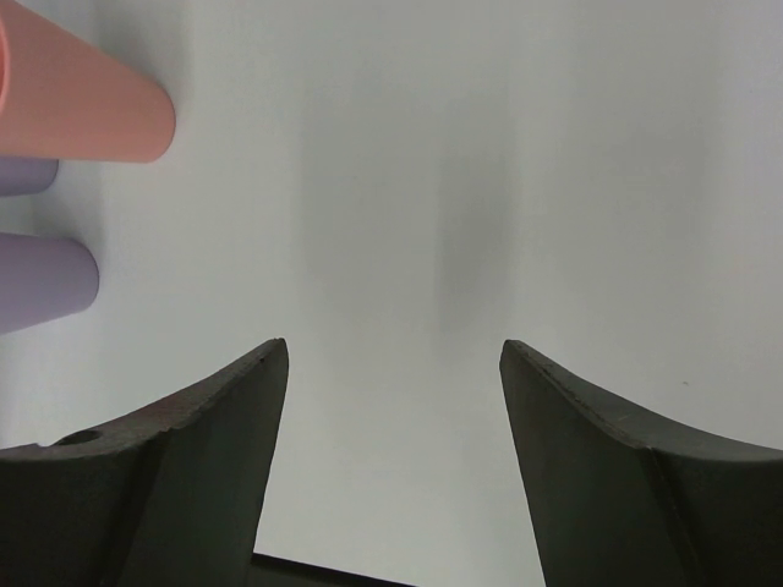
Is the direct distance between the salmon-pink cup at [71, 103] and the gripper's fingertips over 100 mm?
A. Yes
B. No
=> A
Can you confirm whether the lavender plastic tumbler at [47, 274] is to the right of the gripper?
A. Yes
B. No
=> B
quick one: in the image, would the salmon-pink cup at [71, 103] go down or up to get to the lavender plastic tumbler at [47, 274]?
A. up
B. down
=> B
